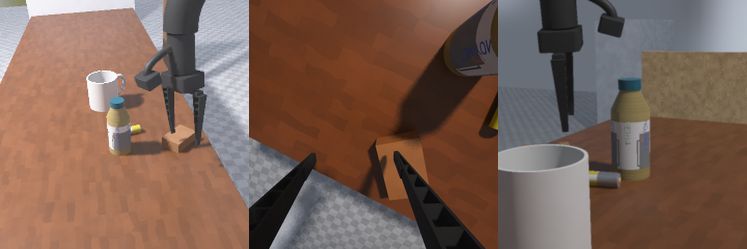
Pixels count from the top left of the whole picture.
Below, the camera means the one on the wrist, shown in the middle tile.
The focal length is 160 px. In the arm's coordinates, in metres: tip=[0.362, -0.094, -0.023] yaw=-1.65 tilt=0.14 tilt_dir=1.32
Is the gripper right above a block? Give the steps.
Block: pixel (410, 153)
Going straight down, the gripper lands at: (362, 138)
Gap right in the picture ≈ 0.054 m
Gap up in the picture ≈ -0.008 m
Picture right, in the arm's axes = (cos(yaw), sin(yaw)) = (cos(-1.65), sin(-1.65)) = (-0.079, -0.997)
Picture up, in the arm's axes = (-sin(yaw), cos(yaw)) = (0.997, -0.079)
Move = gap right · picture right + gap up · picture up = 0.054 · (-0.079, -0.997) + (-0.008) · (0.997, -0.079) = (-0.012, -0.053) m
New position = tip + move = (0.362, -0.094) + (-0.012, -0.053) = (0.350, -0.147) m
Distance to move = √((-0.012)² + (-0.053)²) = 0.054 m
Lined up (within 0.02 m)? 0.054 ≥ 0.02, so no
